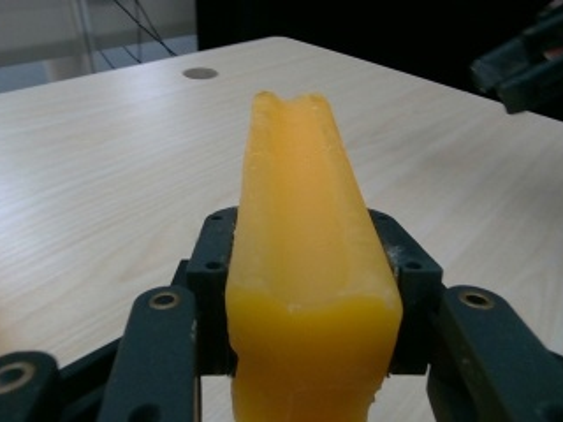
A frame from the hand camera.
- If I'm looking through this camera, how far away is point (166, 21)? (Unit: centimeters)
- 156.2 centimetres.
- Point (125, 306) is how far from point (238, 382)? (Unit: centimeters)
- 16.5 centimetres.
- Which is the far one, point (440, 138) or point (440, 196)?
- Point (440, 138).
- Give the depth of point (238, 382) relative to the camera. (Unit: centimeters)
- 7.5 centimetres.
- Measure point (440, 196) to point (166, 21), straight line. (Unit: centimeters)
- 157.2 centimetres.
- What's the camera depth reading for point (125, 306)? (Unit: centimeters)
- 21.7 centimetres.
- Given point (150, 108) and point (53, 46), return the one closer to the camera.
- Point (150, 108).
